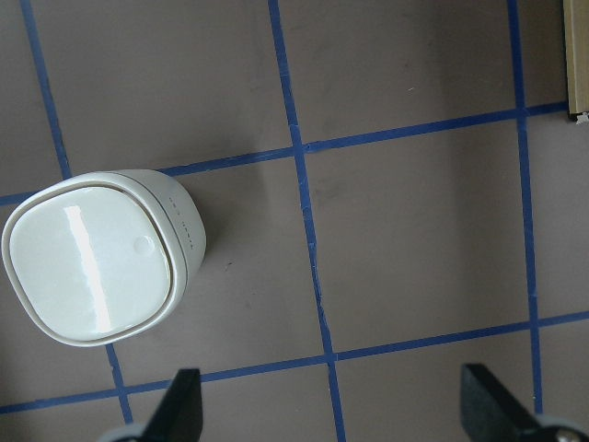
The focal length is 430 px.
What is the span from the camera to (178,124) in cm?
43.8

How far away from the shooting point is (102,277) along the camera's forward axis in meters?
0.324

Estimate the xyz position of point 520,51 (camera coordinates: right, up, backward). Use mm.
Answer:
(225, 171, -433)

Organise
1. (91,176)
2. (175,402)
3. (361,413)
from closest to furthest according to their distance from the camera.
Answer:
(175,402) → (91,176) → (361,413)

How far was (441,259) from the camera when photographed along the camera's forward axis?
47.2 centimetres

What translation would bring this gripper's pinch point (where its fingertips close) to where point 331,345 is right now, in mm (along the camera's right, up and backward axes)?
(25, -86, -328)

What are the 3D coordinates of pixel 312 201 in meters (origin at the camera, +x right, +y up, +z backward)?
(0.013, 0.018, -0.456)

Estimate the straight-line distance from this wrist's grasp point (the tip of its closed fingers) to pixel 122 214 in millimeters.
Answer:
221

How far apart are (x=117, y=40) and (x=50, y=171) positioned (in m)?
0.152

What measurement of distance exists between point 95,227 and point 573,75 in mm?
471

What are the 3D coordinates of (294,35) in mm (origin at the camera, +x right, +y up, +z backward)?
(-5, 183, -426)

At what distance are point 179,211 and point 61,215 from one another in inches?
3.57

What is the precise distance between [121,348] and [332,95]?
1.195 feet

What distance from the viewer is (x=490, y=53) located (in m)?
0.433

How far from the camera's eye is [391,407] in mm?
503

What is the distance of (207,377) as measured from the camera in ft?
1.610

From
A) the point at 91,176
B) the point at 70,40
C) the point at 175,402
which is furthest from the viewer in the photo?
the point at 70,40

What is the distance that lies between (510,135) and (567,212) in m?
0.109

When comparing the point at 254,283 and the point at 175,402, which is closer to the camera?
the point at 175,402

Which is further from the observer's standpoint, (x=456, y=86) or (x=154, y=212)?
(x=456, y=86)

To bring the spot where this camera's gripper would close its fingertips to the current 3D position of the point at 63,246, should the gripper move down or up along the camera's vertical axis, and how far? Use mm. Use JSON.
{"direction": "up", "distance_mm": 39}

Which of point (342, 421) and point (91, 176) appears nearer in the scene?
point (91, 176)

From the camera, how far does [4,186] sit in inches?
17.44

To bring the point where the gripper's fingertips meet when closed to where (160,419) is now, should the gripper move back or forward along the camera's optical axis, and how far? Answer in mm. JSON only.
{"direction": "back", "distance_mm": 47}

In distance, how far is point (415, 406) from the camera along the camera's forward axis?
0.504m

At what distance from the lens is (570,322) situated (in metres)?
0.489

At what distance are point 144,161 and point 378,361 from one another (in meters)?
0.342
